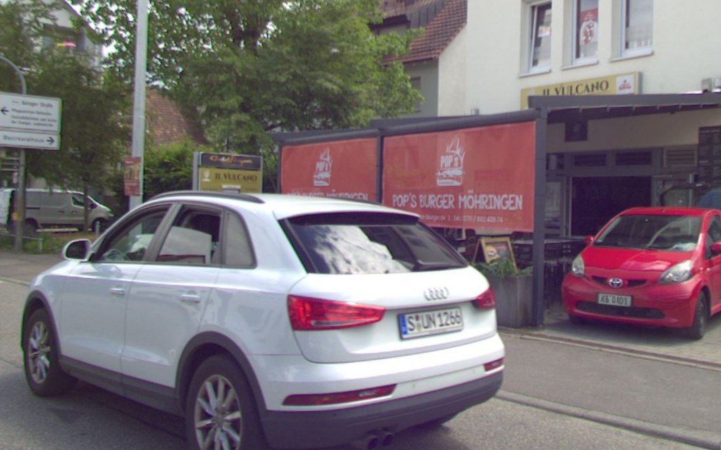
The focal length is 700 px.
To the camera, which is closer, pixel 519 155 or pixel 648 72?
pixel 519 155

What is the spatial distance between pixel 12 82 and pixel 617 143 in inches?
699

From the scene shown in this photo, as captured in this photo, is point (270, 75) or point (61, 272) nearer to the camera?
point (61, 272)

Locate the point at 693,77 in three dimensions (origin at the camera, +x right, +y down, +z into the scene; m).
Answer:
(5.93, -2.54, 11.91)

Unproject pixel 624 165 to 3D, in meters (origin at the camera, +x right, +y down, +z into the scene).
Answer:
(5.19, -1.14, 13.36)

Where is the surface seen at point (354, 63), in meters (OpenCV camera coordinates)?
(-0.13, -4.42, 19.63)

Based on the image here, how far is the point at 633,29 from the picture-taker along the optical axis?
13.3 meters

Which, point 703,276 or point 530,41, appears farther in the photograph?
point 530,41

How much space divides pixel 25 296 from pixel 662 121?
37.2 ft

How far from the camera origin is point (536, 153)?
336 inches

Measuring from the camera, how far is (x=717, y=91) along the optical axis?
10.5m

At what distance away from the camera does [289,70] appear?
18.6 metres

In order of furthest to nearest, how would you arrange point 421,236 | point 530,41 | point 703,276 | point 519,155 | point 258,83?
point 258,83 > point 530,41 > point 519,155 > point 703,276 > point 421,236

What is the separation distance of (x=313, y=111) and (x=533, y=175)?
1447cm

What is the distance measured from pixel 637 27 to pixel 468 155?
20.0ft

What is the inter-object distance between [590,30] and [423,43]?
14905 mm

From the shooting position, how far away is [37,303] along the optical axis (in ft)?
36.9

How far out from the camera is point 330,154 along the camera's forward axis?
1256 cm

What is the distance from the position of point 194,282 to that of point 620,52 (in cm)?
929

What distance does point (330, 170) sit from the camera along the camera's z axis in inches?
492

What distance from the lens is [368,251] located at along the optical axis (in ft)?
17.2

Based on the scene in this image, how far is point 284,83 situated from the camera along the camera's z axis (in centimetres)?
1856

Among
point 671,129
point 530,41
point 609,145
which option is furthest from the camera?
point 530,41
